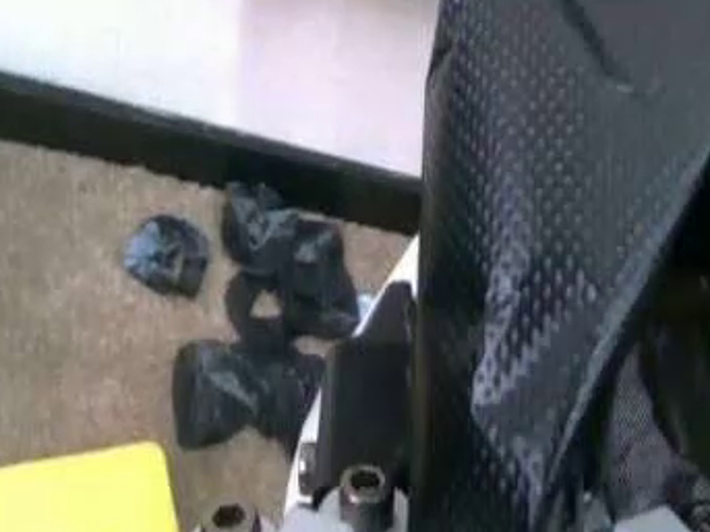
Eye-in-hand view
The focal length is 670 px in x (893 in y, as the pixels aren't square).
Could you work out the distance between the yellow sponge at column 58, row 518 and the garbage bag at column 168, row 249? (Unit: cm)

18.3

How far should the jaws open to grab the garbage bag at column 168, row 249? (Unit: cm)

6.0

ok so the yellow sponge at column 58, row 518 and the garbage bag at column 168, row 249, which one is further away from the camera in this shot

garbage bag

